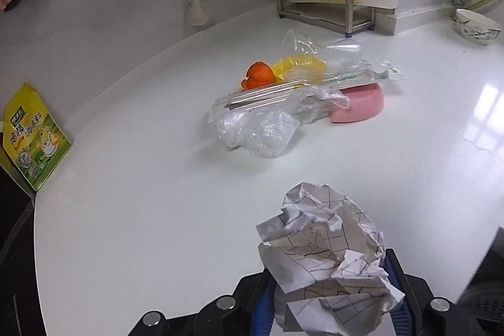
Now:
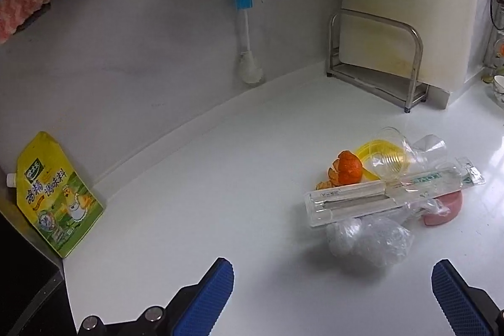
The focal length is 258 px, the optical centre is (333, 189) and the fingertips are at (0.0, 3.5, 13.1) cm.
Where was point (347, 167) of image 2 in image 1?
[253, 73]
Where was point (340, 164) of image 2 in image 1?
[249, 72]
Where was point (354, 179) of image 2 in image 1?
[260, 83]
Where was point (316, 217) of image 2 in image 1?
[214, 115]
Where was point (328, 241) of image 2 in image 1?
[218, 132]
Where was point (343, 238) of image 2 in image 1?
[225, 125]
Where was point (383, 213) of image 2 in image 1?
[273, 104]
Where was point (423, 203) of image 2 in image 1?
[311, 90]
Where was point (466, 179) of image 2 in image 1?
[382, 76]
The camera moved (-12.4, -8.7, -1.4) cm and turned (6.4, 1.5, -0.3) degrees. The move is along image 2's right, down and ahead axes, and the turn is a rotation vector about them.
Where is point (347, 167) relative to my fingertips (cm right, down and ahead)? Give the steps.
Same point in image 1: (253, 73)
Lens distortion: too large to triangulate
Estimated depth ≈ 31.5 cm
Right of the camera = (x − centre x) × depth / focal length = (347 − 333) × 31.5 / 258 = 1.7 cm
Down from the camera = (y − centre y) × depth / focal length = (167 − 189) × 31.5 / 258 = -2.7 cm
Offset = (right, down, depth) − fingertips = (1.7, -2.7, 31.5) − (0.0, 3.5, 13.1) = (1.7, -6.2, 18.4) cm
Between the fingers? no
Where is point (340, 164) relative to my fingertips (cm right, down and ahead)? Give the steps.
Same point in image 1: (249, 72)
Lens distortion: too large to triangulate
Estimated depth ≈ 31.9 cm
Right of the camera = (x − centre x) × depth / focal length = (340 − 333) × 31.9 / 258 = 0.9 cm
Down from the camera = (y − centre y) × depth / focal length = (164 − 189) × 31.9 / 258 = -3.1 cm
Offset = (right, down, depth) − fingertips = (0.9, -3.1, 31.9) − (0.0, 3.5, 13.1) = (0.9, -6.6, 18.8) cm
Between the fingers? no
